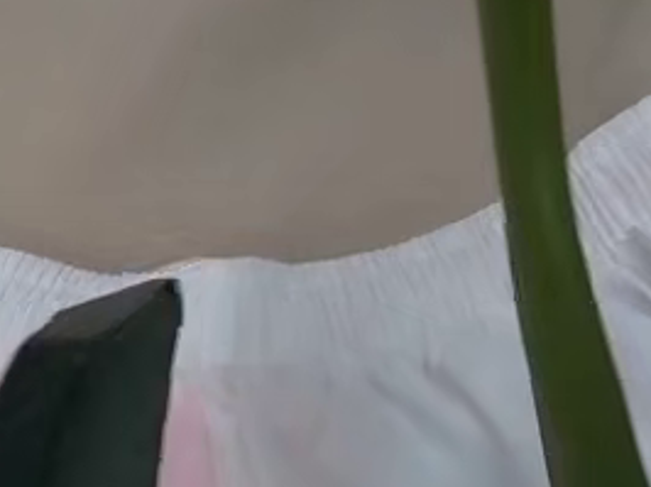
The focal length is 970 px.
Compute the depth of point (639, 15) in camera coordinates.
(a) 29 centimetres
(b) 18 centimetres
(a) 29 centimetres
Tell me how far into the scene point (405, 209) sits, measured from the camera.
(a) 26 centimetres
(b) 14 centimetres
(c) 50 centimetres
(a) 26 centimetres
Which is closer: point (583, 148), point (179, 197)?
(a) point (179, 197)
(b) point (583, 148)
(b) point (583, 148)
